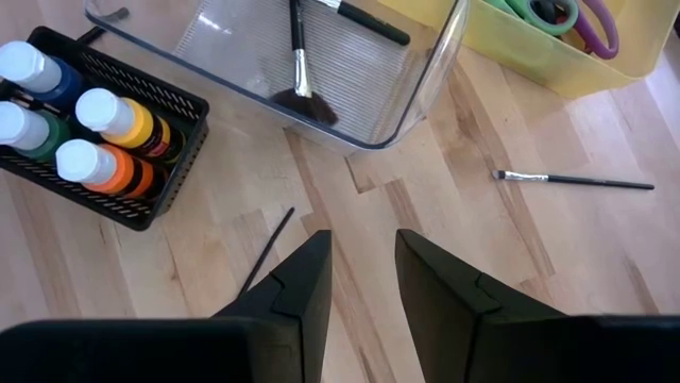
If the matt black plastic basket at x=112, y=75 were pushed directly toward the centre of the photo, which way would it move in the image, left or right?
Answer:
Right
Sorting detections by x ascending, would the matt black plastic basket at x=112, y=75 come after or before an object sitting exactly at the image centre?
Answer:
Before
